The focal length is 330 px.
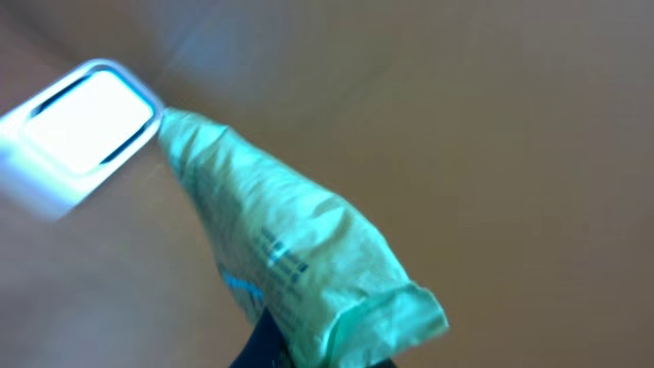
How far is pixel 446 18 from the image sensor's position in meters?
0.260

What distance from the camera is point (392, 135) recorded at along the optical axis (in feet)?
1.129

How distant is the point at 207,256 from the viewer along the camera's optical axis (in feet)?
1.409

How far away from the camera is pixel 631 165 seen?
0.294m

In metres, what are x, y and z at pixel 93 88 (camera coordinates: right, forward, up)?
(-0.223, 0.318, 0.091)

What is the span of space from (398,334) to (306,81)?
0.297 metres

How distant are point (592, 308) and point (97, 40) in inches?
26.90

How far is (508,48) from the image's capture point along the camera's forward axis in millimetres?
260

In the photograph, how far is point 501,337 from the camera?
507mm

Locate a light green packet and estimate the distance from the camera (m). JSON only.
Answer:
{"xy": [287, 245], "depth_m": 0.078}

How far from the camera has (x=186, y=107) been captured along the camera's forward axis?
15.41 inches

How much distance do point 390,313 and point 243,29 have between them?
31.2 cm

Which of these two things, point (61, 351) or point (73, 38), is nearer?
point (61, 351)

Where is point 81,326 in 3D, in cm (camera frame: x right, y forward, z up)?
(-23.0, 31.1, -13.7)

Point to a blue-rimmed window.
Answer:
(83,123)

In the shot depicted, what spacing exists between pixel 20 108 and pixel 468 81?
38.9cm

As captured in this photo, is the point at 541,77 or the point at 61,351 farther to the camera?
the point at 61,351

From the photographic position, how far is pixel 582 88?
264mm

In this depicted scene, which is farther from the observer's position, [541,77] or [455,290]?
[455,290]
